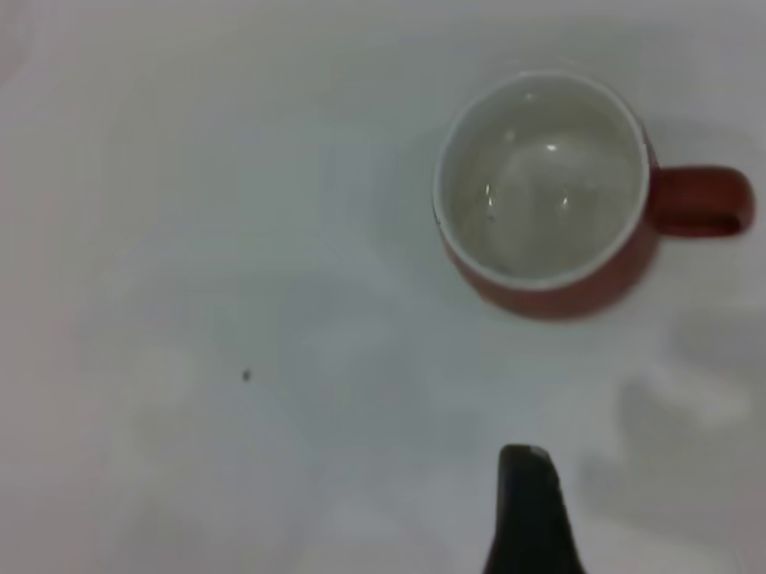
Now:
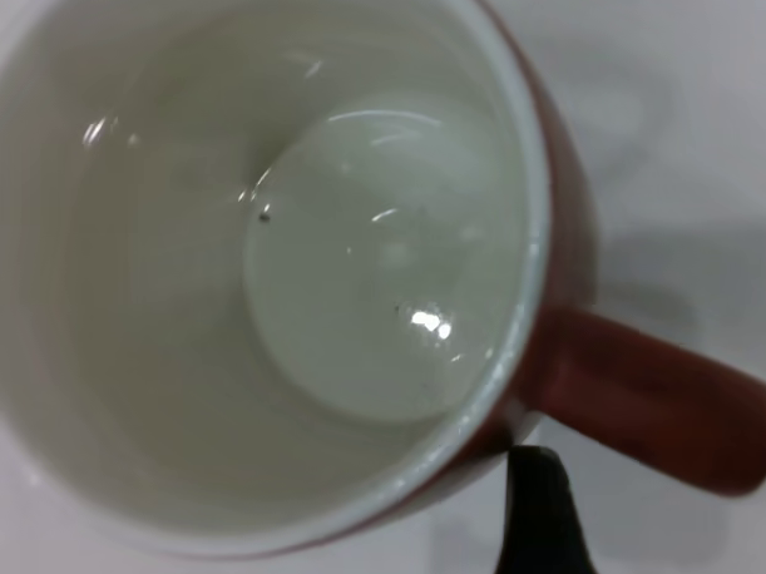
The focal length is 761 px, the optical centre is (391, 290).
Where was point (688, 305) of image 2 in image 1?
[553, 189]
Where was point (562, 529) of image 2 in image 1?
on the gripper
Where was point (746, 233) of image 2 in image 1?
[564, 153]
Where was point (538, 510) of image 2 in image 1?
on the gripper
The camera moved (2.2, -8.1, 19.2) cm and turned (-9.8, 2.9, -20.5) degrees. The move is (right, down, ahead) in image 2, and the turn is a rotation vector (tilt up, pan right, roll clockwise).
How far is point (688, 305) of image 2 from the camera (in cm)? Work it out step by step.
In image 1: (553, 189)
Lens distortion: small
Without the rotation = (553, 189) rotated by (9.8, -2.9, 20.5) degrees = (567, 116)
Disparity in y = 116 - 305 = -189 px
Pixels from centre = 116 - 290 = -174 px
Depth = (focal length * move down - pixels from centre * move ahead) / disparity = (761 * (-8.1) - (-174) * 19.2) / (-189) = (-6164.1 - (-3340.8)) / (-189) = -2823.3 / (-189) = 14.9 cm
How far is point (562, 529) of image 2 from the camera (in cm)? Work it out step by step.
In image 1: it moves with the camera, so can't triangulate
Estimated depth ~ 9.8 cm
